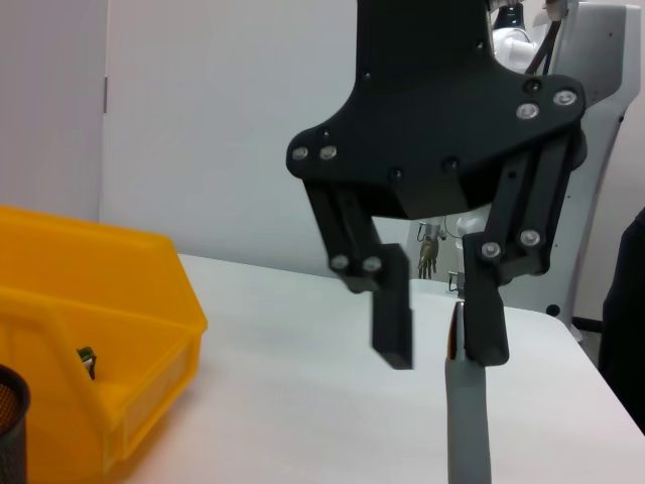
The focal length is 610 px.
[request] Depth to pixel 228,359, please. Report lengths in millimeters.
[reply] I'd say 533 mm.
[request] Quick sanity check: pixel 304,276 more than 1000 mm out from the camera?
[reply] No
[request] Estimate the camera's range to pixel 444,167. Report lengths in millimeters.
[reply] Maybe 186 mm.
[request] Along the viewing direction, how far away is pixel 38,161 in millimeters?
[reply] It's roughly 647 mm from the lens.
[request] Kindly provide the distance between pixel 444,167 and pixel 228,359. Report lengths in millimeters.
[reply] Best guess: 386 mm.
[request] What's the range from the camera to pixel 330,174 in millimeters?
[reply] 201 mm.
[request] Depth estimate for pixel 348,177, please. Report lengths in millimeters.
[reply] 198 mm.
